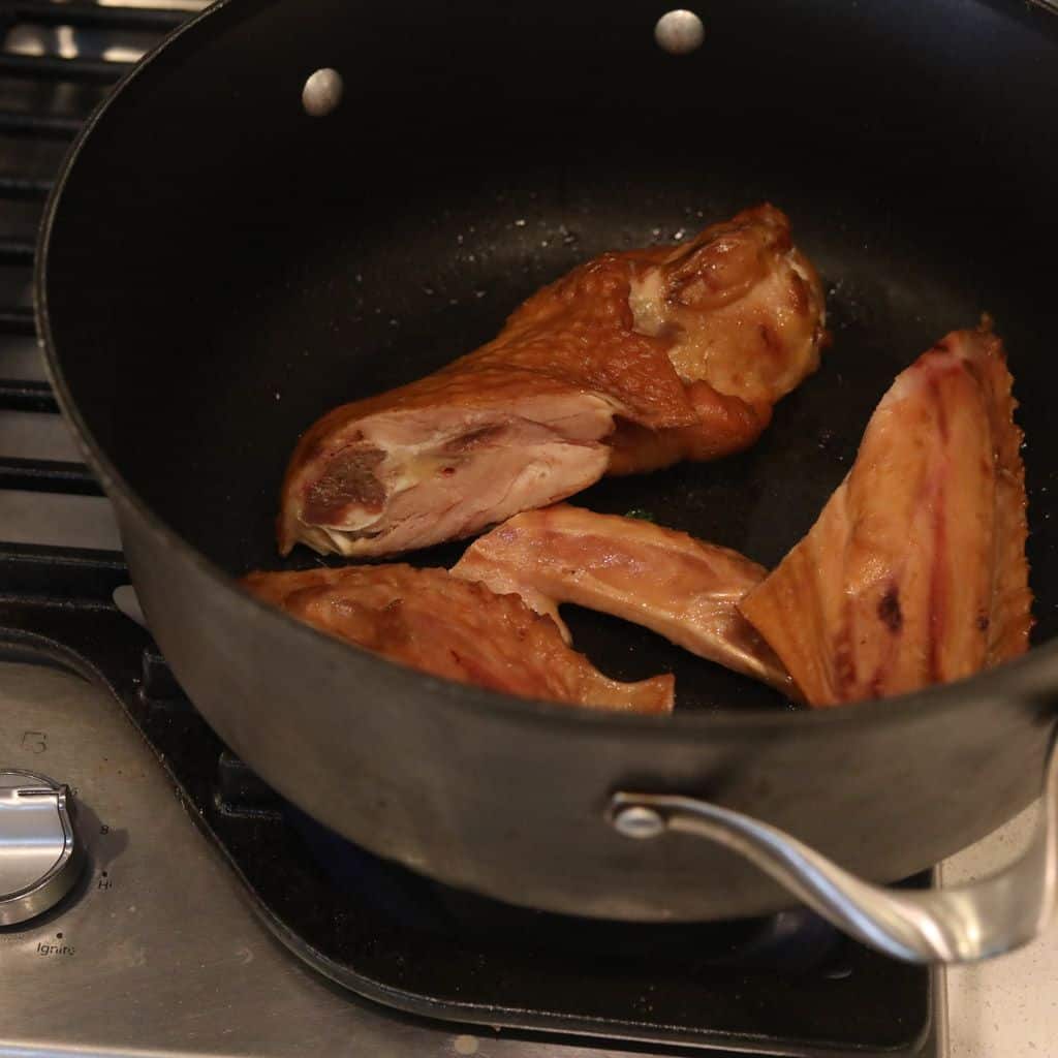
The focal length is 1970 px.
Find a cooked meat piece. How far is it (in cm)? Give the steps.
Pixel: (570, 393)
Edge pixels: (278, 528), (816, 278)
Size in pixels = √((816 − 278)² + (528 − 278)²) = 593 px
Real size ≈ 15.5 cm
Depth = focal length × real size / size in pixels = 1970 × 15.5 / 593 = 51.5 cm
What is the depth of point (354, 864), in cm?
44.9
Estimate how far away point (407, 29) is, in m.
0.535
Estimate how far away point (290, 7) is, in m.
0.504
